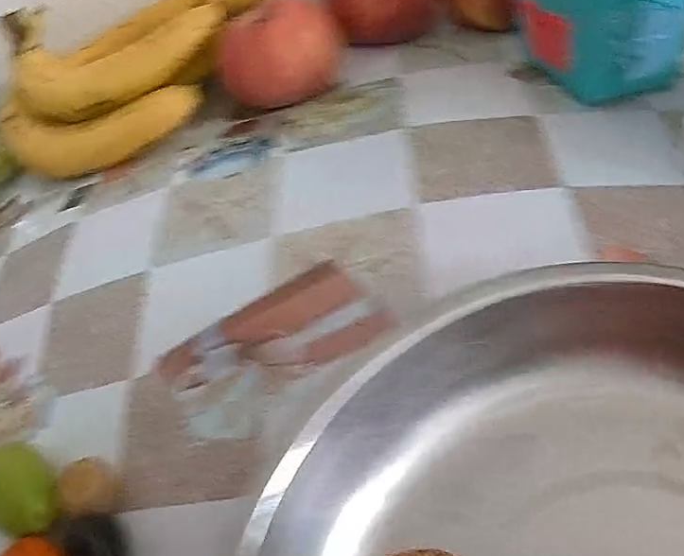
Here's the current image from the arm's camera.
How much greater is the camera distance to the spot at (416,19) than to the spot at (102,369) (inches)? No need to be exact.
around 4 in
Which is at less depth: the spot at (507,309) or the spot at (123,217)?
the spot at (507,309)
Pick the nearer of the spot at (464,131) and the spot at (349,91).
the spot at (464,131)
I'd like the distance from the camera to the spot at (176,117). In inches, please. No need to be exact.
around 14 in
